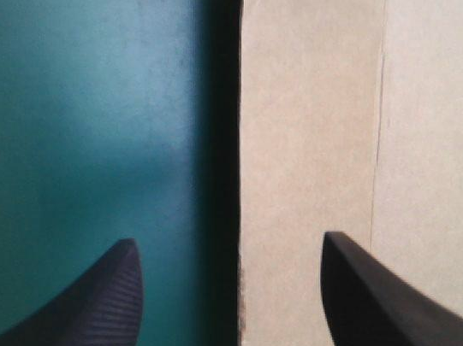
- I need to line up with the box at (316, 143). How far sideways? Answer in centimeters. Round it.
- Right: 5 centimeters.
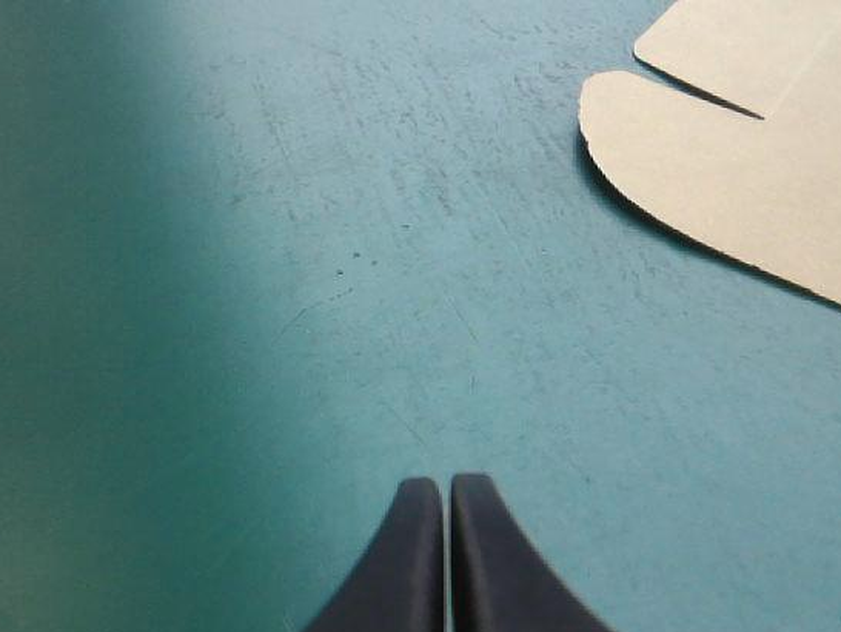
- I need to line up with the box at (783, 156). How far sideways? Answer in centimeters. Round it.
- Right: 18 centimeters.
